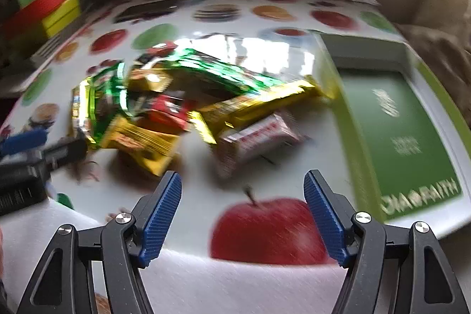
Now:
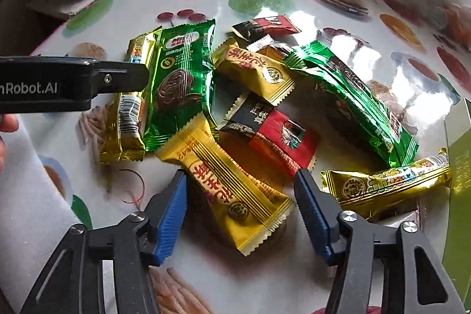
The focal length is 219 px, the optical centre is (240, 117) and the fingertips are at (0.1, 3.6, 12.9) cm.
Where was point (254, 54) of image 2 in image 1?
[146, 70]
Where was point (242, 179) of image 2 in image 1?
[146, 134]
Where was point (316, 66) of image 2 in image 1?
[182, 61]
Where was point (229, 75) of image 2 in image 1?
[135, 88]
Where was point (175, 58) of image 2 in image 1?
[102, 90]
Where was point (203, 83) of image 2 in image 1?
[119, 97]
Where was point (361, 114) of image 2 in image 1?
[216, 76]
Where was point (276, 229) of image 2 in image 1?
[175, 155]
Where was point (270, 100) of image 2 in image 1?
[157, 90]
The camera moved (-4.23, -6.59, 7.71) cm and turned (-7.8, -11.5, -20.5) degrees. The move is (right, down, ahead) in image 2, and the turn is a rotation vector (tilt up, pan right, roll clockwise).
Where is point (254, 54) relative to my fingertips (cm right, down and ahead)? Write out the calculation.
In image 1: (146, 70)
Lens distortion: too large to triangulate
Depth ≈ 15.8 cm
Right of the camera = (x - centre x) · depth / focal length = (254 - 240) · 15.8 / 219 = 1.0 cm
Down from the camera = (y - centre y) · depth / focal length = (54 - 117) · 15.8 / 219 = -4.5 cm
From the fingertips = (right, down, depth) - fingertips = (1.0, -4.5, 15.8) - (0.1, 3.6, 12.9) = (0.9, -8.1, 2.9) cm
Between the fingers? no
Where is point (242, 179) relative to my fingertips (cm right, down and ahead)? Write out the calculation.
In image 1: (146, 134)
Lens distortion: small
Corrected for the turn = (146, 134) rotated by (7.8, 11.5, 20.5) degrees = (198, 80)
Parallax in y = 80 - 179 = -99 px
Pixels from centre = 80 - 117 = -37 px
Depth = (focal length · move down - pixels from centre · move ahead) / parallax = (219 · (-6.59) - (-37) · 7.71) / (-99) = (-1443.21 - (-285.27)) / (-99) = -1157.94 / (-99) = 11.7 cm
Right of the camera = (x - centre x) · depth / focal length = (242 - 240) · 11.7 / 219 = 0.1 cm
Down from the camera = (y - centre y) · depth / focal length = (179 - 117) · 11.7 / 219 = 3.3 cm
From the fingertips = (right, down, depth) - fingertips = (0.1, 3.3, 11.7) - (0.1, 3.6, 12.9) = (0.0, -0.3, -1.2) cm
Between the fingers? yes
